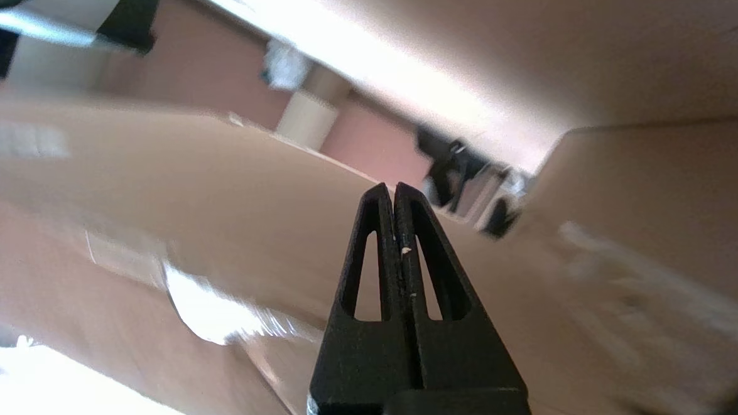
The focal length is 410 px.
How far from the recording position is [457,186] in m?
1.379

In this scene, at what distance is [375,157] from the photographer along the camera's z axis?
1561mm

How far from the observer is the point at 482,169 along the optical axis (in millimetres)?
1359

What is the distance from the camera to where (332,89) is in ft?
4.409

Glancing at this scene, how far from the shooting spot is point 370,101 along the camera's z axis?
1.565m

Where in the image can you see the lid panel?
(206, 189)

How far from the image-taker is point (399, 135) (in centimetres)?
154.6

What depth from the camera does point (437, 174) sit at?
1.393 meters

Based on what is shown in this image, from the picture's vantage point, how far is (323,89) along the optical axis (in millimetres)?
1339
